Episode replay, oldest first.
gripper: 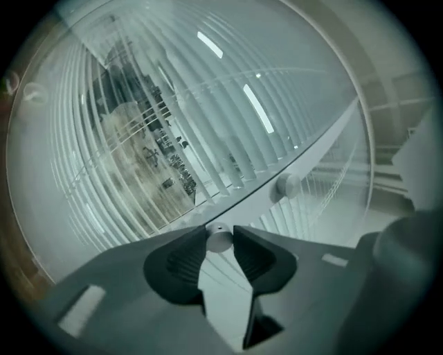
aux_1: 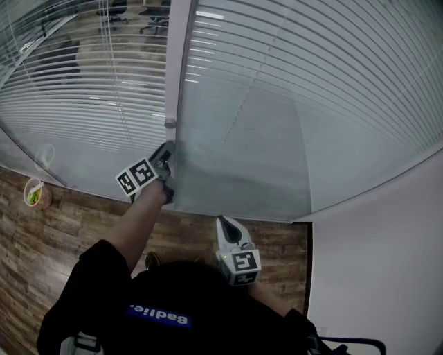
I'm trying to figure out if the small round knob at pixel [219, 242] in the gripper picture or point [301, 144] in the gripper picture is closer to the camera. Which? The small round knob at pixel [219, 242] in the gripper picture is closer to the camera.
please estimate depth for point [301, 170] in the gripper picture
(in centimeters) About 12.7 cm.
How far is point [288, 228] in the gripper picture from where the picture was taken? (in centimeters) Around 17.8 cm.
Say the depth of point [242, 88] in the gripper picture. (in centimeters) Somewhere near 12.3 cm.
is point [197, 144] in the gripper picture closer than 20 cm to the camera Yep
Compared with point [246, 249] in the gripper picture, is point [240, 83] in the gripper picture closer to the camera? Nope
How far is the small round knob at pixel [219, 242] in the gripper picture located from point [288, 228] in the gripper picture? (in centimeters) My estimate is 16.6 cm.
